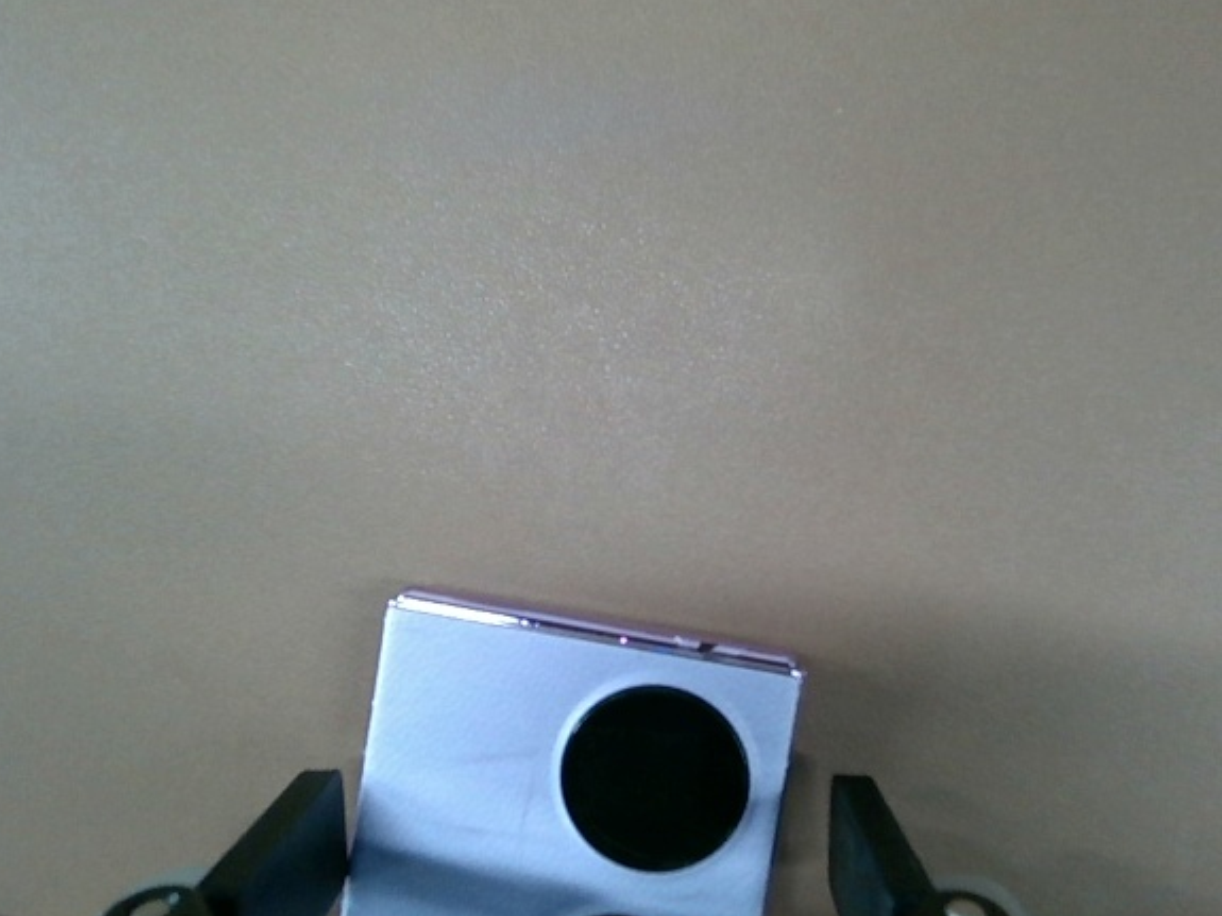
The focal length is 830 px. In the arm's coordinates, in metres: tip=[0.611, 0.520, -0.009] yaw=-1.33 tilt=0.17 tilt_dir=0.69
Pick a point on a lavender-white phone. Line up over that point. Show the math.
Lavender-white phone: pixel (574, 800)
Going straight down, the gripper lands at: (597, 796)
Offset right in the image ≈ -0.001 m
Offset up in the image ≈ 0.006 m
Image right, in the arm's axes = (cos(yaw), sin(yaw)) = (cos(-1.33), sin(-1.33)) = (0.238, -0.971)
Image up, in the arm's axes = (-sin(yaw), cos(yaw)) = (0.971, 0.238)
Move = offset right * image right + offset up * image up = -0.001 * (0.238, -0.971) + 0.006 * (0.971, 0.238) = (0.006, 0.002) m
Goal = tip + move = (0.611, 0.520) + (0.006, 0.002) = (0.617, 0.522) m
Length of the move = sqrt(0.006^2 + 0.002^2) = 0.006 m
Lined up to begin with (within 0.02 m)? 0.006 < 0.02, so yes
